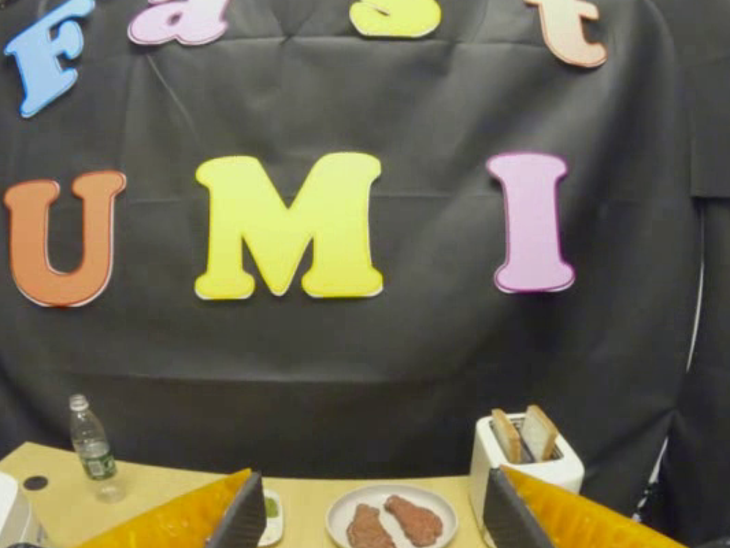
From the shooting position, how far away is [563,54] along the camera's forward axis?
0.844 m

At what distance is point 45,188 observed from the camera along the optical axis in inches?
29.06

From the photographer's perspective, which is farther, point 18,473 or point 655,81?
point 655,81

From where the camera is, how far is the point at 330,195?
826 millimetres

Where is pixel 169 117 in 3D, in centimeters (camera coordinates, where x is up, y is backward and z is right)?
(37.2, -78.7, -39.9)

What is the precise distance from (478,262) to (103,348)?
0.778m

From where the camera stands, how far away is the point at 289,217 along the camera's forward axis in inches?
32.28

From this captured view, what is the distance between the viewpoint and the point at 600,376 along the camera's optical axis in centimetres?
83.0

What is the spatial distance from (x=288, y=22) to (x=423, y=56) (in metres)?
0.310

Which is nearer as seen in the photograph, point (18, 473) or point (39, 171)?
point (18, 473)

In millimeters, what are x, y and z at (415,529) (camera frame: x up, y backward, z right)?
(-424, -541, 75)

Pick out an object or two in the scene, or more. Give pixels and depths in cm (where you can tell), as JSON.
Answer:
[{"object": "white toaster", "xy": [527, 465]}, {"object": "round plate", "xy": [392, 524], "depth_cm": 56.7}]

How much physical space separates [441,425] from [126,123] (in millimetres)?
958

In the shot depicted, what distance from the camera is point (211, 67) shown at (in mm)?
794

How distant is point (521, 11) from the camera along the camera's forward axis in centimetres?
84.2

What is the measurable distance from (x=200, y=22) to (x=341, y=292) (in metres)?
0.761

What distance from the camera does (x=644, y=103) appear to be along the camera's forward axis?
33.03 inches

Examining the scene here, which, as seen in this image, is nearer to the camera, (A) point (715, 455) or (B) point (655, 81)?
(A) point (715, 455)
